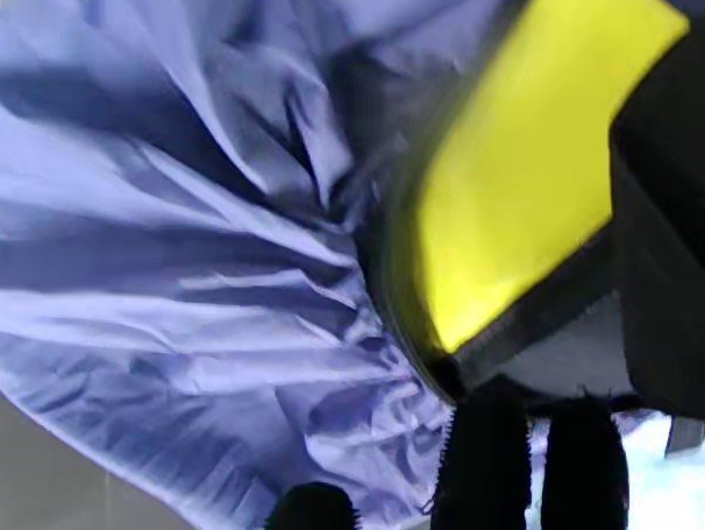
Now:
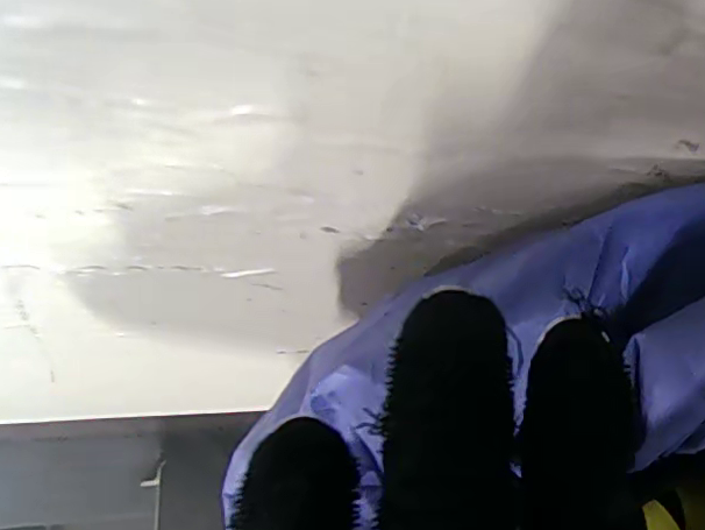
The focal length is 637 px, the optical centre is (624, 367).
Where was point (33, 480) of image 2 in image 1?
out of view
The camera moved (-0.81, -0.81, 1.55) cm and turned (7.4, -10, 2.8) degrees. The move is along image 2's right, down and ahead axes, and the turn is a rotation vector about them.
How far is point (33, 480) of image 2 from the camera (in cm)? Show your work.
Match in image 1: out of view, so can't triangulate
Estimated depth ≈ 40.9 cm
